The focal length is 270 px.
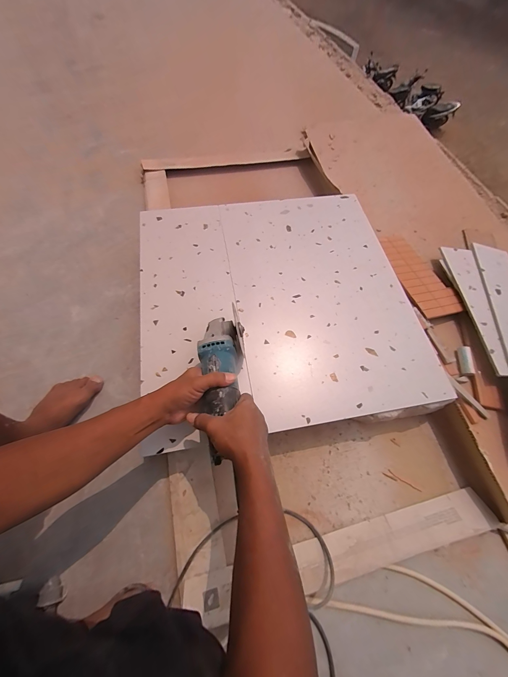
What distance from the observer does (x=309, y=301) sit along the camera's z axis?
0.611m

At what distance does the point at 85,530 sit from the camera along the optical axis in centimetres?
50.2

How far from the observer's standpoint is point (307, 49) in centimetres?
144.5

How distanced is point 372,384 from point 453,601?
1.276ft

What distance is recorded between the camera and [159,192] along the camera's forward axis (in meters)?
0.876

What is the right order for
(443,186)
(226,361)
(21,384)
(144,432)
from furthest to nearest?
1. (443,186)
2. (21,384)
3. (226,361)
4. (144,432)

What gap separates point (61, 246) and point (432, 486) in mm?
1103

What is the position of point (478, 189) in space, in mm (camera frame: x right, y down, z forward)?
(824, -545, 999)

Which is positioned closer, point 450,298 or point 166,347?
point 166,347

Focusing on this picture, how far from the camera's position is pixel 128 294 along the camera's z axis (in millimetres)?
732

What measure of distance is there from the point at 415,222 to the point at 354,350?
1.939 ft

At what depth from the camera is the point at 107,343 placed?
66.5cm

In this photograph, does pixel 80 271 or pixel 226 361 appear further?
pixel 80 271

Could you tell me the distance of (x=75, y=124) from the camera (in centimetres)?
108.0

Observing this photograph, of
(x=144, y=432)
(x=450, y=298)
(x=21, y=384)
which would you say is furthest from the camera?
(x=450, y=298)

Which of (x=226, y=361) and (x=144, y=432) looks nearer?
(x=144, y=432)

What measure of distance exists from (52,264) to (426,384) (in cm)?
97.5

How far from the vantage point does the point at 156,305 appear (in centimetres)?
59.3

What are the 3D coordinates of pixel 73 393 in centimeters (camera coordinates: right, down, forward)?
(-38.2, 11.7, 57.7)

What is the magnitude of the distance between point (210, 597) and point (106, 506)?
9.75 inches

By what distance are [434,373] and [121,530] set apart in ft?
2.210

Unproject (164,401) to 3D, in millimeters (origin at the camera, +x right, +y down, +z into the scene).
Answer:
(-129, 91, 393)

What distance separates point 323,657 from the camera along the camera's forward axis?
17.36 inches
